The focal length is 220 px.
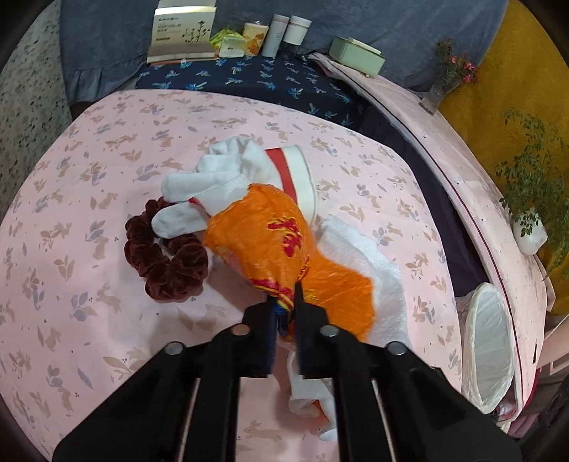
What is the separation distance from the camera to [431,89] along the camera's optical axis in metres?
0.718

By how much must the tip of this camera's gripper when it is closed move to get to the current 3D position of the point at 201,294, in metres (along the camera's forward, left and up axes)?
(0.031, 0.067, -0.016)

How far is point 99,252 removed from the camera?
14.4cm

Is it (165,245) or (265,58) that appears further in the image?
(265,58)

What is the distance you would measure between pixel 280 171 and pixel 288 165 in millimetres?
12

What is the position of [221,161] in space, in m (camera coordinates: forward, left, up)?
(0.173, 0.055, 0.059)

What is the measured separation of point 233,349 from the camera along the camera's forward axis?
67 mm

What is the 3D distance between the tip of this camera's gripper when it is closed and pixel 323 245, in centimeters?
6.9

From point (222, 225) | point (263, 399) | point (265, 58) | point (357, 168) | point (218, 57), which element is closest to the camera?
point (222, 225)

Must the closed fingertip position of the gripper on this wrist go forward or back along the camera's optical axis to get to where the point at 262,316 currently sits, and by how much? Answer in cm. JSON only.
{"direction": "back", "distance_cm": 4.2}

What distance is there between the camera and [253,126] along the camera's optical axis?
0.291m

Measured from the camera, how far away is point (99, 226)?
0.156 meters

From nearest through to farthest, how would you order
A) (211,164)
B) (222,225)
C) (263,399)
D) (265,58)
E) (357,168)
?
(222,225)
(263,399)
(211,164)
(357,168)
(265,58)

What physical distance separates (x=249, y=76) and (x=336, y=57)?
40.8 cm

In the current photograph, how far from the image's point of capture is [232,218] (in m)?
0.104

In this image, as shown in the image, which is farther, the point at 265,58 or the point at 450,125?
the point at 450,125

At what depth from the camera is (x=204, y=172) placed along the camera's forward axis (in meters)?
0.166

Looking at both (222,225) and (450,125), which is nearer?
(222,225)

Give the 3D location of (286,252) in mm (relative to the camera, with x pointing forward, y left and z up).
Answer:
(107, 0, -10)

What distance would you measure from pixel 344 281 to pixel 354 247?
0.067 m

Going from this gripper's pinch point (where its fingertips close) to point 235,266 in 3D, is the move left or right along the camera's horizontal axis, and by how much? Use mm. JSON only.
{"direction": "left", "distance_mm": 24}

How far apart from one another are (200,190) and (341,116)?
2.147 feet

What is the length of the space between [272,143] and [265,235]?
21.8 centimetres

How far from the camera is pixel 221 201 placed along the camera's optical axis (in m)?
0.152

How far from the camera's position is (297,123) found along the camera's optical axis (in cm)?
33.2

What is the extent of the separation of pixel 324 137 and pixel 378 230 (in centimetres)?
17.7

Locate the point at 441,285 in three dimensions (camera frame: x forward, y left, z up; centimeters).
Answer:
(24.2, -21.9, -7.7)
